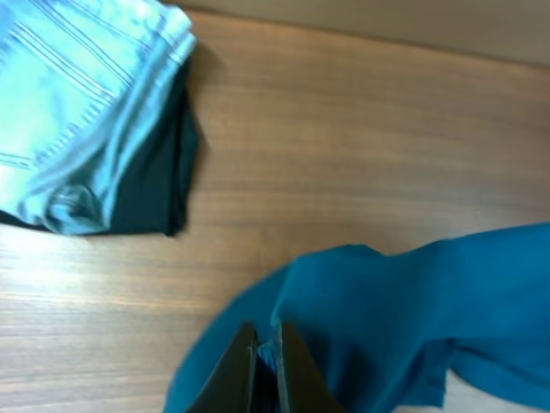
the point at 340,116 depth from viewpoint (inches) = 19.6
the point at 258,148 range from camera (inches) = 18.4
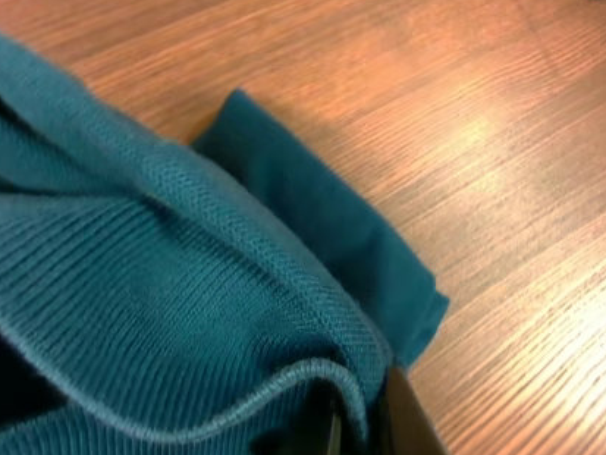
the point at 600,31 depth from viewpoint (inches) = 13.3
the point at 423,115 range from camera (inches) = 11.9
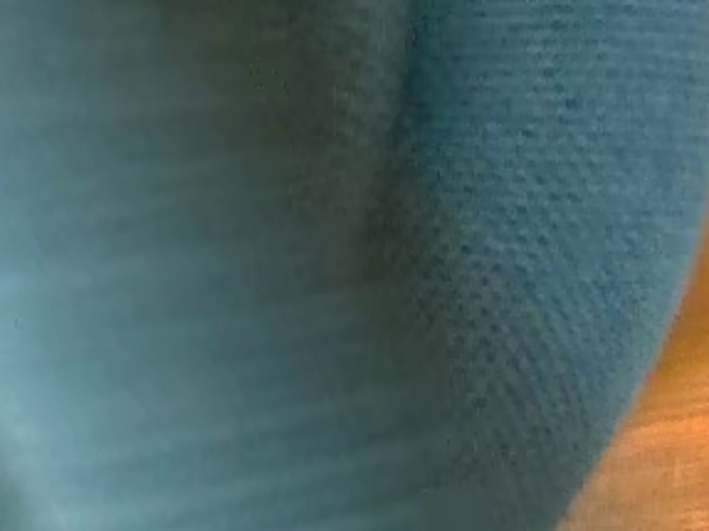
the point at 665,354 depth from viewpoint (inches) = 6.5
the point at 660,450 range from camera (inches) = 6.7
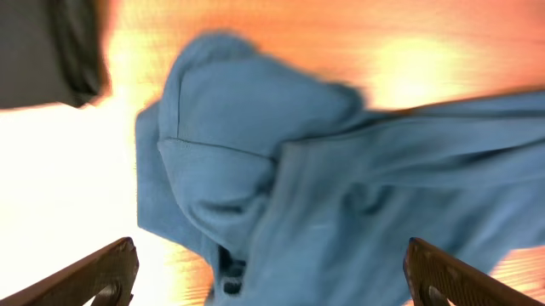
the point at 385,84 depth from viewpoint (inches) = 11.8
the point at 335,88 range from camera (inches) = 11.2
